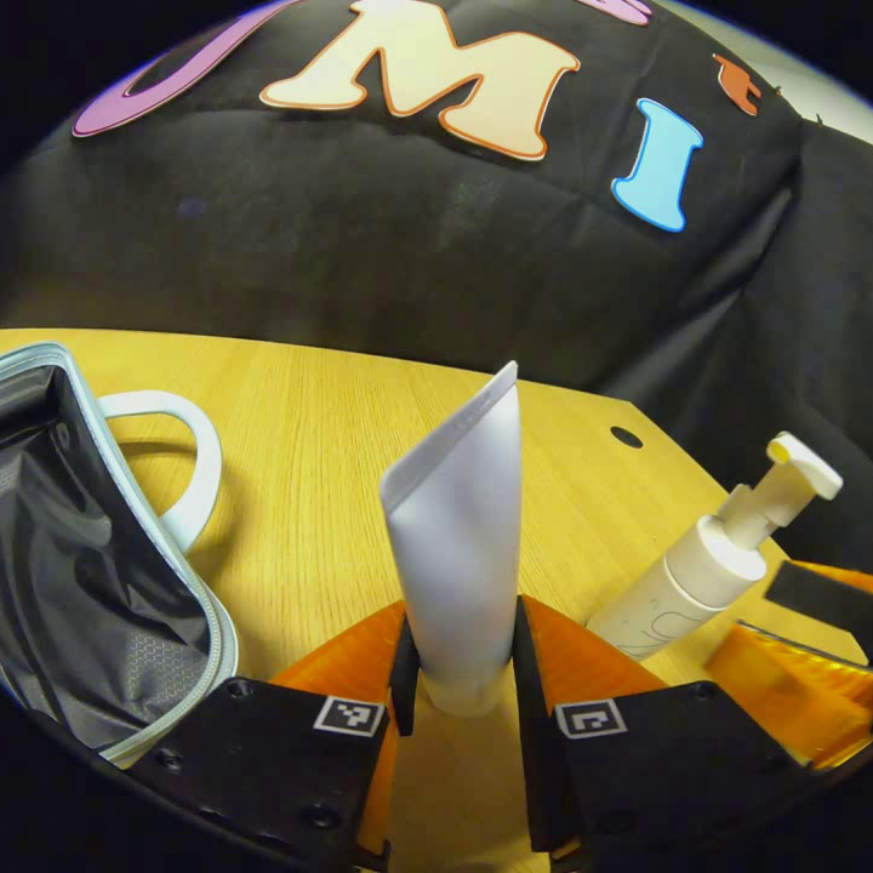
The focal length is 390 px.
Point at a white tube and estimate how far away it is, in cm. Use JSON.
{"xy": [455, 483], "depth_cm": 7.3}
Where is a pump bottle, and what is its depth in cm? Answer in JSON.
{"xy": [708, 568], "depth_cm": 12.6}
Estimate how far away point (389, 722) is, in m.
0.061
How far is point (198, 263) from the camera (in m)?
0.294
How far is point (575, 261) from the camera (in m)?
0.450
